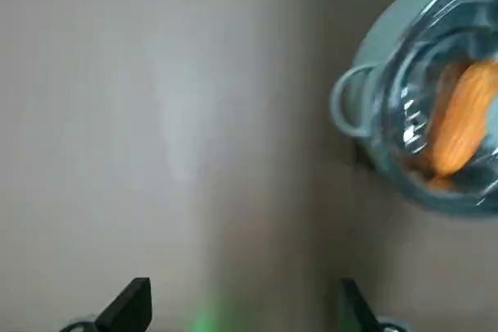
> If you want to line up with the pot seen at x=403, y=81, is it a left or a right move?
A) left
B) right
B) right
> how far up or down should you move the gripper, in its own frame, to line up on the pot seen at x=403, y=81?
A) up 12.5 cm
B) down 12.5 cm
A) up 12.5 cm
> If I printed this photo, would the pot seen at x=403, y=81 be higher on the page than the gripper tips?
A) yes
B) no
A) yes
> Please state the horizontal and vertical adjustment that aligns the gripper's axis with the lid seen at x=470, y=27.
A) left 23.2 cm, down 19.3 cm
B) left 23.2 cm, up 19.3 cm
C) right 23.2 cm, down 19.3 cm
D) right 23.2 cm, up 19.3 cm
D) right 23.2 cm, up 19.3 cm
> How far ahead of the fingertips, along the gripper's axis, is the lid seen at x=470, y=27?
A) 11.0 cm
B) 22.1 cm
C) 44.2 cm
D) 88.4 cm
B) 22.1 cm
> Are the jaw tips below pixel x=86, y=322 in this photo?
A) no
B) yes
A) no
